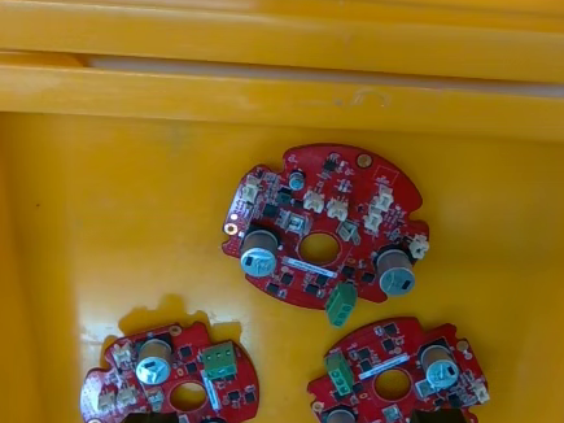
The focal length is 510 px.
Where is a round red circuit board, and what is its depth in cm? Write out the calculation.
Pixel: (363, 203)
Edge pixels: (224, 226), (427, 226)
Apparent size = 427 - 224 = 203 px
Actual size ≈ 9.3 cm
Depth = focal length · actual size / apparent size = 510 · 9.3 / 203 = 23.4 cm
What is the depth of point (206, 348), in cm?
26.2
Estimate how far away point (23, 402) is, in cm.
26.3
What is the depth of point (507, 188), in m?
0.240
